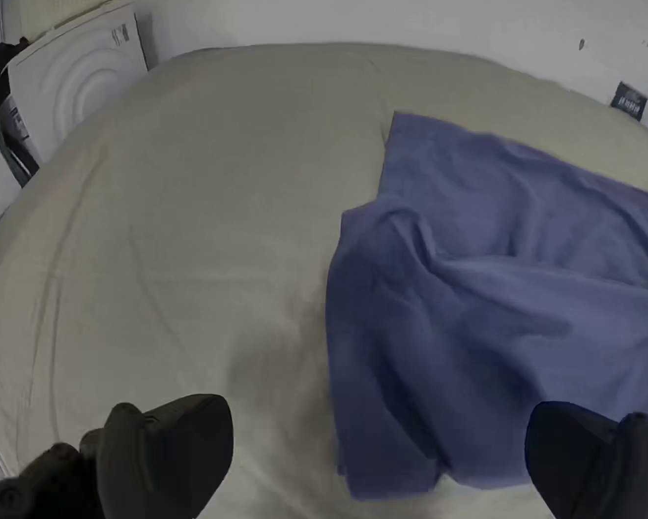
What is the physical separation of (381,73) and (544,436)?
57.2 centimetres

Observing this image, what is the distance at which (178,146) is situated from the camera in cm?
32.1

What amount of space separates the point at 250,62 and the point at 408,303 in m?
0.697

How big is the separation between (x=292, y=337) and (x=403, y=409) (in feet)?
0.251

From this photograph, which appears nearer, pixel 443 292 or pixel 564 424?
pixel 564 424

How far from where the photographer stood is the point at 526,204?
0.206 m

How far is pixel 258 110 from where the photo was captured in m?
0.355

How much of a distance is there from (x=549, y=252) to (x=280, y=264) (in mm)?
209

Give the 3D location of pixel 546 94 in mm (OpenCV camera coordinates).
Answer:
(528, -436, 463)

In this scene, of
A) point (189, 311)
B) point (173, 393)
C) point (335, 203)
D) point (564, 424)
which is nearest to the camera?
point (564, 424)

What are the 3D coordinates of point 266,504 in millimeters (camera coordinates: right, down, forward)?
(-40, 131, 113)

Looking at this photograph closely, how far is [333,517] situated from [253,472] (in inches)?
1.95

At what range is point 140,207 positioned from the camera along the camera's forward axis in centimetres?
25.8

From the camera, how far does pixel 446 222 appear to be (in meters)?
0.199

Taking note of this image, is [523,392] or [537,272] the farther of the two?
[537,272]

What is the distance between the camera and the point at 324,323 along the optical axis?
166 millimetres

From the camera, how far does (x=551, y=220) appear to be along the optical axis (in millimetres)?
190

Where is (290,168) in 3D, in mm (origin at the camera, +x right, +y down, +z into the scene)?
(-34, -86, 259)

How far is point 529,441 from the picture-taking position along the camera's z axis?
62 mm

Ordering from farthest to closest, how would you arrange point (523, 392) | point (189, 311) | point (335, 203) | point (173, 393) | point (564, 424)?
1. point (335, 203)
2. point (189, 311)
3. point (173, 393)
4. point (523, 392)
5. point (564, 424)

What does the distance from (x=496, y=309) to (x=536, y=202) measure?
132 mm

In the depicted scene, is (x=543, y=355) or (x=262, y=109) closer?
(x=543, y=355)

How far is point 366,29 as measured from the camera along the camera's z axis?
69.8cm
